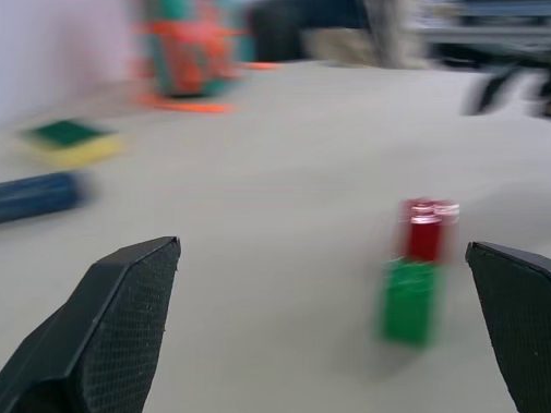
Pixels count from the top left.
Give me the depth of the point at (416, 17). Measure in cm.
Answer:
approx. 83.8 centimeters
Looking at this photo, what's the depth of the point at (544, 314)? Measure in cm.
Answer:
approx. 7.0 centimeters
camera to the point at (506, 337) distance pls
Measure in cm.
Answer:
approx. 8.2 centimeters
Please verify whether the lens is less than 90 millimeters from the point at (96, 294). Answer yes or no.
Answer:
yes
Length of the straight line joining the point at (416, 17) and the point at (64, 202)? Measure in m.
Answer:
approx. 0.730 meters
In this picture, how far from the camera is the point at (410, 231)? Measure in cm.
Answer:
approx. 29.0 centimeters
